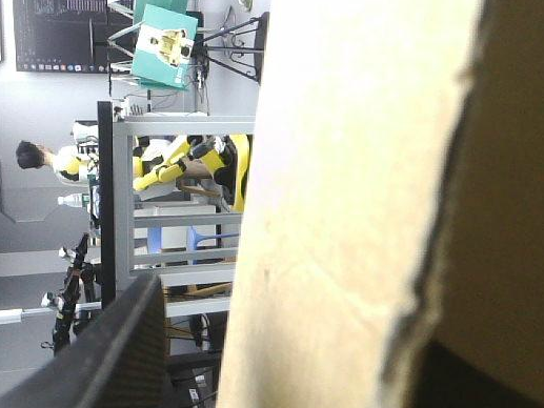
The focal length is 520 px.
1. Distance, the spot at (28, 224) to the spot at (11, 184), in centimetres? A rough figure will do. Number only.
33
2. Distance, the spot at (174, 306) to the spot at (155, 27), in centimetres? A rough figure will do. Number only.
194
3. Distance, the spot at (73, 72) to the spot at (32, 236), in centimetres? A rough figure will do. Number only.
132
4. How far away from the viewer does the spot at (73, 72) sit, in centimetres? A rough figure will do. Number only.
402
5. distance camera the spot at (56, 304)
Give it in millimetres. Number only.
1536
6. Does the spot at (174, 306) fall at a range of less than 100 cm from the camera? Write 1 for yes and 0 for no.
0
